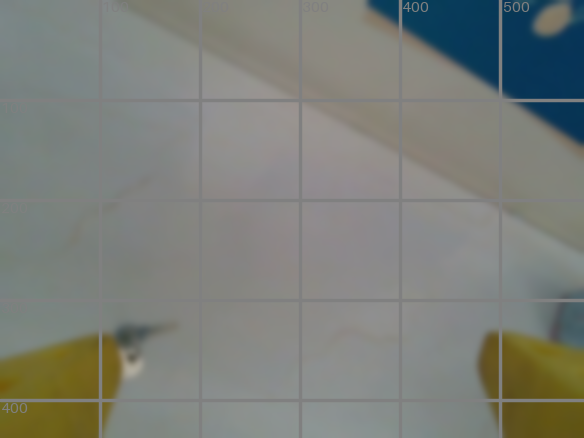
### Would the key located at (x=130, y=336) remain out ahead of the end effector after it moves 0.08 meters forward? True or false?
true

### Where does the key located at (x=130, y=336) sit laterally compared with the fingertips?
It's 0.107 meters to the left.

